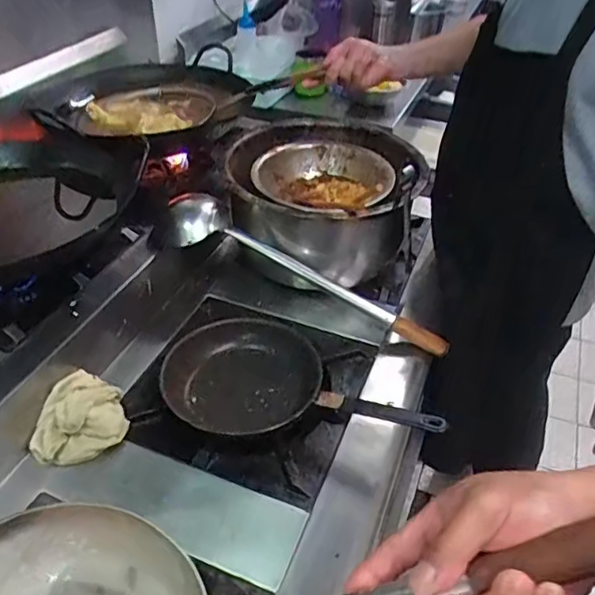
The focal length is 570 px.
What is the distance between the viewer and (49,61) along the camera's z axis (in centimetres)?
123.4

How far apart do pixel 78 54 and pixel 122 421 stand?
886 mm

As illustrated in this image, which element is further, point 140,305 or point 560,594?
point 140,305

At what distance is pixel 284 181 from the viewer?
1.018 m

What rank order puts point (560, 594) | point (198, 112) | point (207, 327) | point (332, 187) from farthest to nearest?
point (198, 112)
point (332, 187)
point (207, 327)
point (560, 594)

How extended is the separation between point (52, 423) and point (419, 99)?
1.670 metres

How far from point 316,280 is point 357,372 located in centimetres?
16.2

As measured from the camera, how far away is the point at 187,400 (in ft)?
2.551

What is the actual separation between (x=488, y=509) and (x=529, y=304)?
2.681ft

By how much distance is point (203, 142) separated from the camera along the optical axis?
1.139 meters

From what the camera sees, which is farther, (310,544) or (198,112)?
(198,112)

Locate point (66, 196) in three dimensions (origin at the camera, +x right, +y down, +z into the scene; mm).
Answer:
(-407, -179, 1006)

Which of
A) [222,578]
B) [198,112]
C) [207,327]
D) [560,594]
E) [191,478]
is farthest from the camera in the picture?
[198,112]

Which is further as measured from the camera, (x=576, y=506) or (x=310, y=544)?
(x=310, y=544)

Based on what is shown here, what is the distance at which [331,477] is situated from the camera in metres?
0.717

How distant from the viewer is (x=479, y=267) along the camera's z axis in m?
1.031

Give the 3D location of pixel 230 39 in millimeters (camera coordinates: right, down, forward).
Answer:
(-192, -735, 1624)

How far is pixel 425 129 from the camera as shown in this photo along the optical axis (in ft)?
6.130

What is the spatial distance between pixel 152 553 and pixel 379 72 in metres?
0.863

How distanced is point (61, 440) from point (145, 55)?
116.8 cm

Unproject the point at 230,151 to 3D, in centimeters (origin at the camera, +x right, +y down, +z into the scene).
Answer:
(-11.3, -24.3, 95.3)

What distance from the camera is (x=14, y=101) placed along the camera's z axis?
1076mm

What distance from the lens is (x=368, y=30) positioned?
159.7 centimetres
